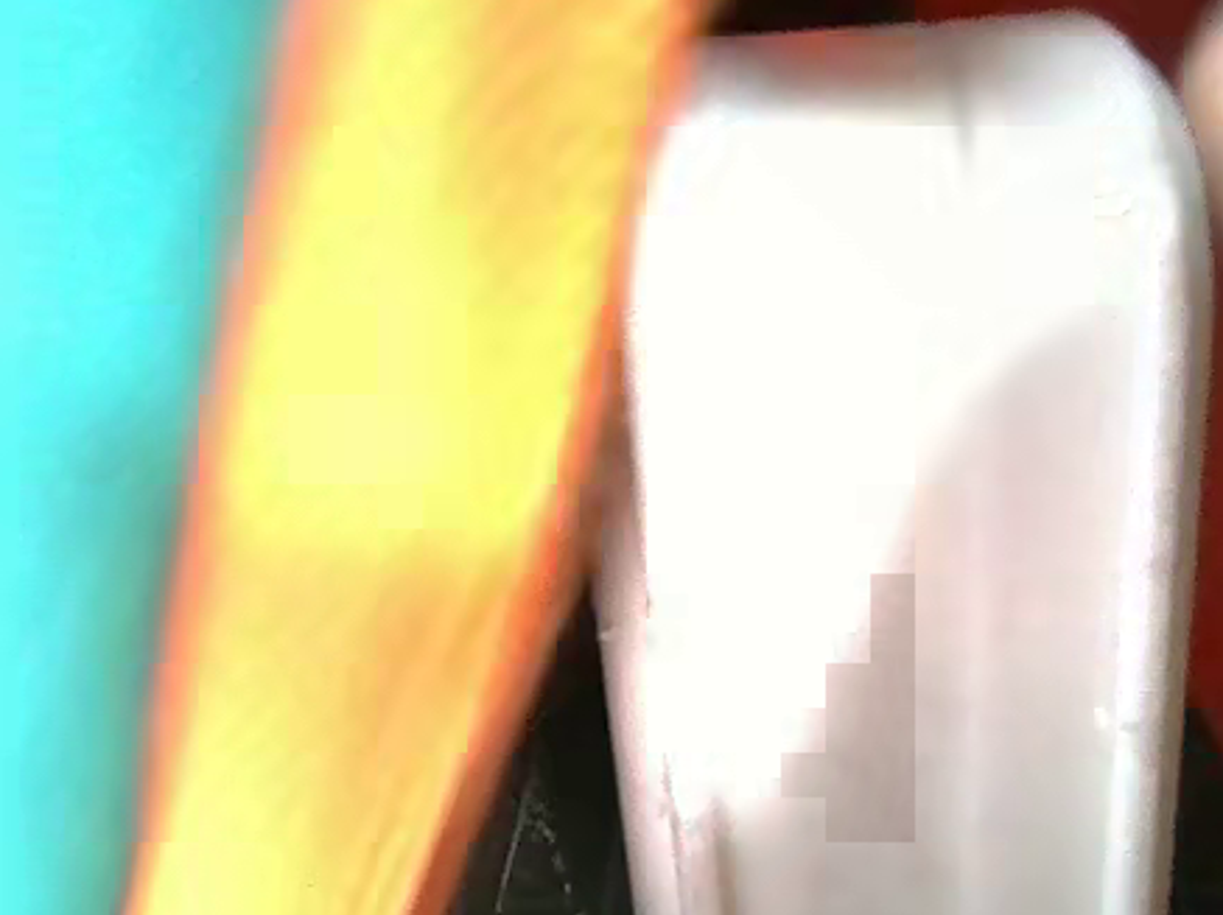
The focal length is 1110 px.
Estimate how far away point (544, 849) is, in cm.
6.6
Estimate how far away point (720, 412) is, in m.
0.06
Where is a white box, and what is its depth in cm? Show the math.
Pixel: (919, 647)
Edges: (602, 640), (1181, 670)
Size in the image = √((1181 − 602)² + (670 − 640)²) = 580 px
Actual size ≈ 3.1 cm
Depth = focal length × actual size / size in the image = 1110 × 3.1 / 580 = 5.9 cm
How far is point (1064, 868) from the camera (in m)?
0.06
